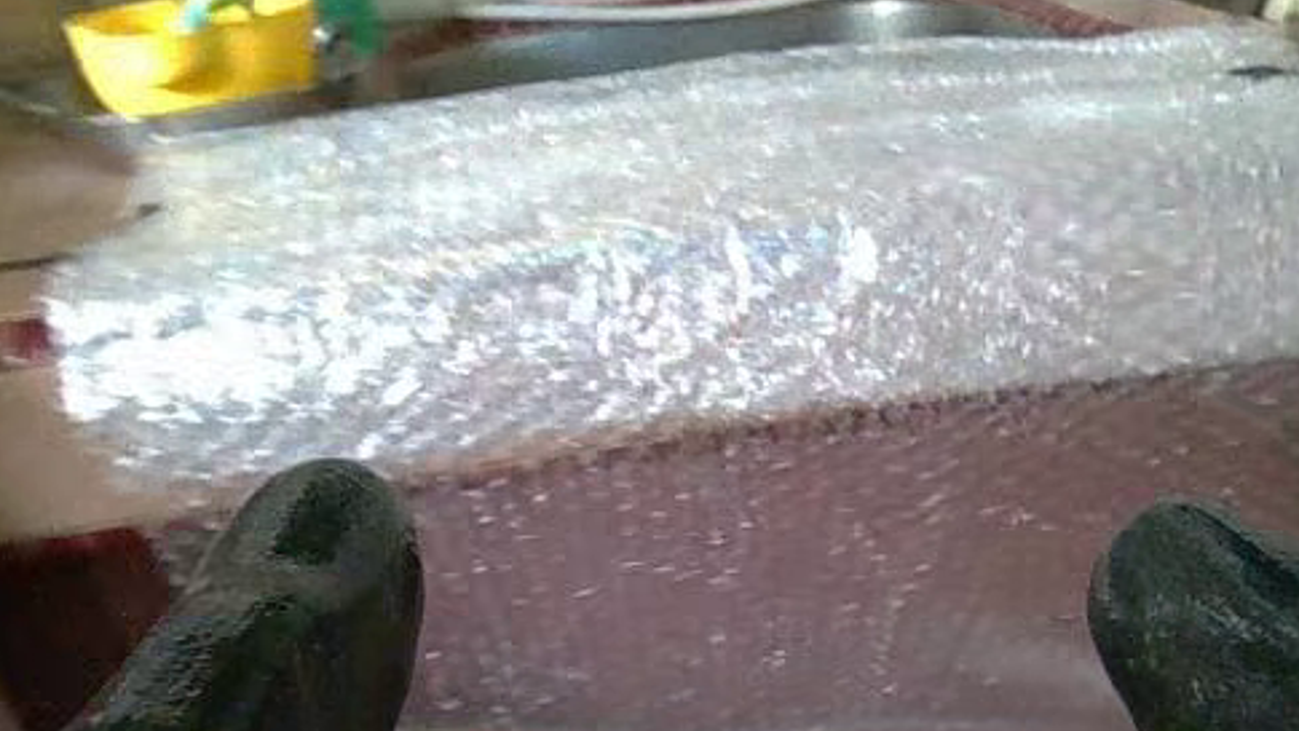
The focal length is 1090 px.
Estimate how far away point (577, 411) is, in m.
0.352
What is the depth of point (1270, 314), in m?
0.384
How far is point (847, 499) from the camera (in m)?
0.404
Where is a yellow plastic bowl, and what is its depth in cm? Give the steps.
Pixel: (143, 70)
Edge pixels: (79, 68), (312, 34)
Size in pixels = √((312 - 79)² + (68 - 34)²) = 235 px
Physical size ≈ 10.2 cm
Distance = focal length × physical size / size in pixels = 1090 × 10.2 / 235 = 47.3 cm
